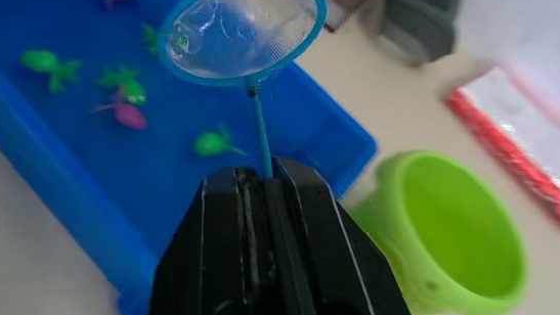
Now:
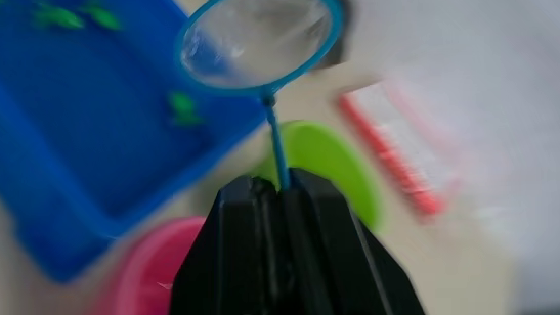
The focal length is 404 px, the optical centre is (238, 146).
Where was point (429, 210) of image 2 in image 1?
out of view
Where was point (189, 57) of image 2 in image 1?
moved
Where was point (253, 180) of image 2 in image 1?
on the gripper
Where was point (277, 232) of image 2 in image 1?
on the gripper
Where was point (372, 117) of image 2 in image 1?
[494, 112]
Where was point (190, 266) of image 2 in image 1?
on the gripper
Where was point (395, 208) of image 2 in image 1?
[537, 222]
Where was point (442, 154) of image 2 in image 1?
out of view
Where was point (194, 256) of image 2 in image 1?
on the gripper
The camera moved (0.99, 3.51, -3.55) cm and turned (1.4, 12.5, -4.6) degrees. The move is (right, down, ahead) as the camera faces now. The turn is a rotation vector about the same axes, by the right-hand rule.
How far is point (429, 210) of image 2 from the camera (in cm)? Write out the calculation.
Same point in image 1: out of view, so can't triangulate
Depth: about 55.4 cm
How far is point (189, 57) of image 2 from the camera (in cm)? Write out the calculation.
Same point in image 1: it moved, so can't triangulate
Depth: about 19.2 cm
